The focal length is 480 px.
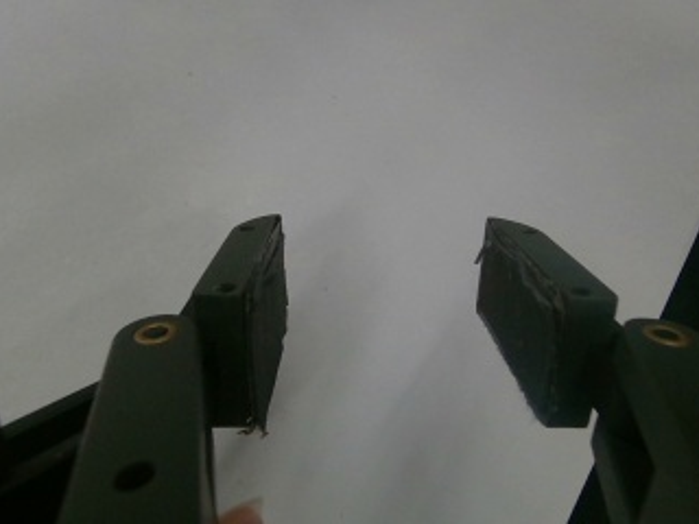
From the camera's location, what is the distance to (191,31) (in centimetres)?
16.4

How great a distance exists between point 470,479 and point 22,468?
113 mm

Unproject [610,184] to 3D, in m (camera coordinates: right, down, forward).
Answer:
(0.105, -0.031, 0.189)

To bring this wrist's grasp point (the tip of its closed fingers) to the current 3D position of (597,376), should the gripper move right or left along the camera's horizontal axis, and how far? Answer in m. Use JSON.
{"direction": "right", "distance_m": 0.036}

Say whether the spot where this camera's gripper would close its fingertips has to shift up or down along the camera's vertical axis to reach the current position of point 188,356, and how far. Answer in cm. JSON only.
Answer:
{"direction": "down", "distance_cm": 1.9}

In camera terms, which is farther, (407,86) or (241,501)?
(407,86)

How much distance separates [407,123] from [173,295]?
101mm

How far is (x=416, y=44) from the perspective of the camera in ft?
0.62

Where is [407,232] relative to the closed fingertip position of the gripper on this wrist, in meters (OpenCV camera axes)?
(0.014, -0.005, 0.051)

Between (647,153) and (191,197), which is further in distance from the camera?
(647,153)

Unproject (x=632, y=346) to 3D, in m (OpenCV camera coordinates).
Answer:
(0.042, 0.013, 0.070)

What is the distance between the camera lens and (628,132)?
0.20 metres

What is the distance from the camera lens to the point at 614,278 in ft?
0.57

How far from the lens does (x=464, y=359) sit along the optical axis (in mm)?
149

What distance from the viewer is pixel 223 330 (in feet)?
0.26

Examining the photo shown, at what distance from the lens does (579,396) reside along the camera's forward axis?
0.260 feet

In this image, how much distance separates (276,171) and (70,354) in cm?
7.9

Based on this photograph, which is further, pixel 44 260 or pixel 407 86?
pixel 407 86

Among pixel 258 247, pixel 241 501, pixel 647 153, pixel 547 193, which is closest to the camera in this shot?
pixel 258 247

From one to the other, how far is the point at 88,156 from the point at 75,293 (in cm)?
4.2

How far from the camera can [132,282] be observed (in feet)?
0.43

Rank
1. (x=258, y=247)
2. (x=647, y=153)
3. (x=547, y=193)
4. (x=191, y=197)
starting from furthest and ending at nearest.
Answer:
(x=647, y=153)
(x=547, y=193)
(x=191, y=197)
(x=258, y=247)

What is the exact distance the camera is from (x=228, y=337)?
0.08 metres

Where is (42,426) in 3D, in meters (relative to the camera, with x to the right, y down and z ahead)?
(-0.044, 0.024, 0.068)

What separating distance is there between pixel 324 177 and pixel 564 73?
124 mm

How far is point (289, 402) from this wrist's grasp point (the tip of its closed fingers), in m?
0.06

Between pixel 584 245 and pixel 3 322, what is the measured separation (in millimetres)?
186
